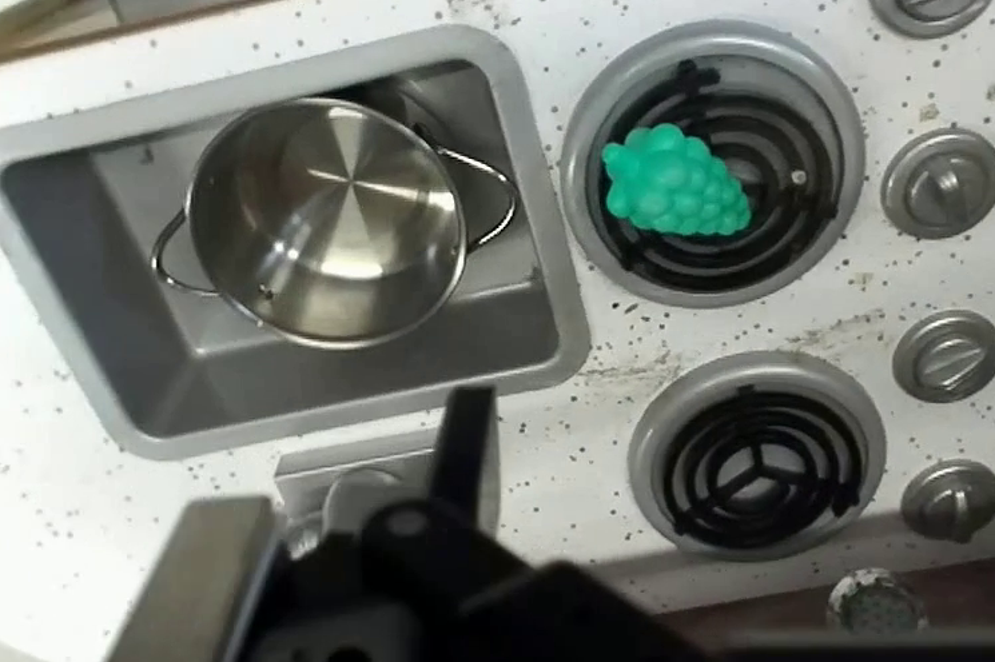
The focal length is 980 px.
Tell me how wide the silver pot is. -> approx. 0.130 meters
will need to grip the green toy, how wide is it -> approx. 0.054 meters
closer one? the green toy / the silver pot -> the green toy
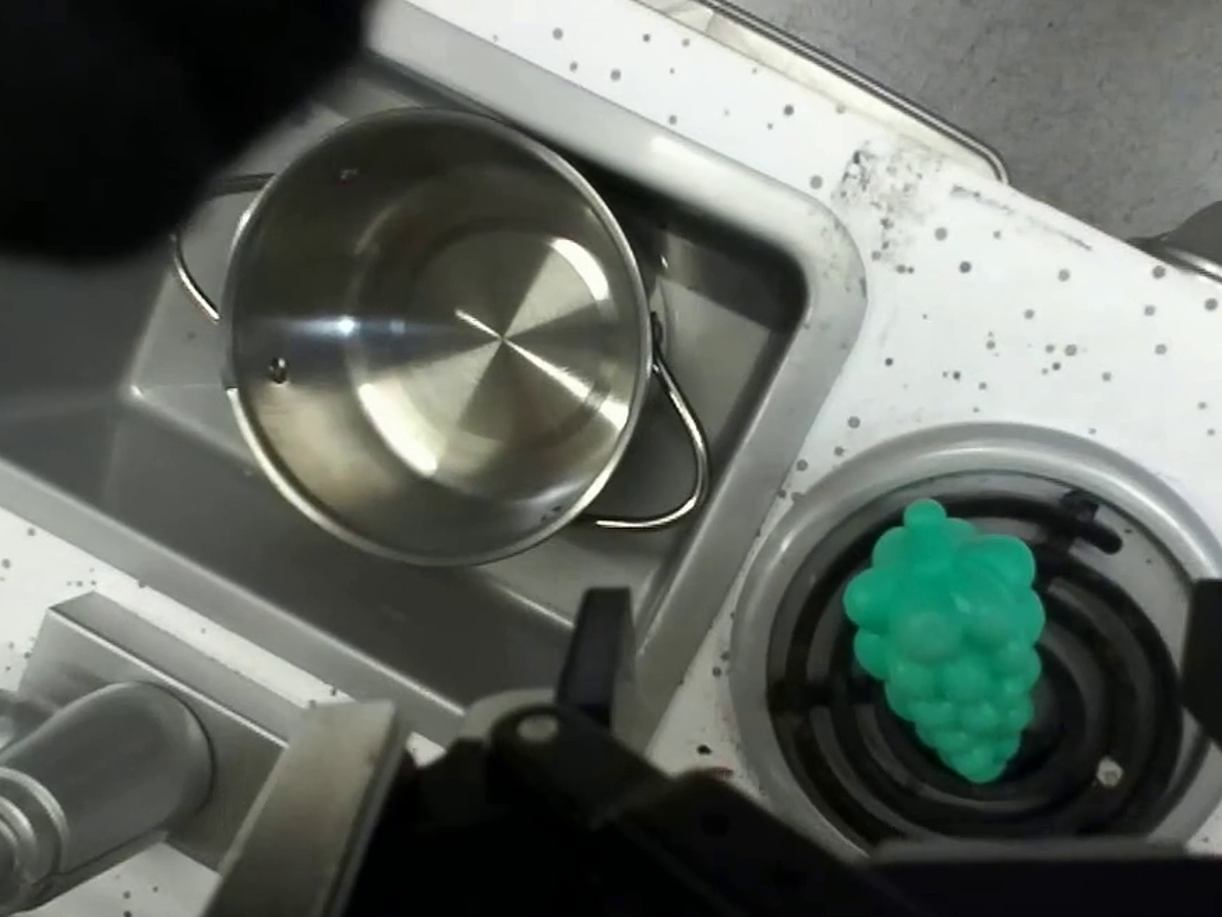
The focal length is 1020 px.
closer one? the green toy / the silver pot -> the green toy
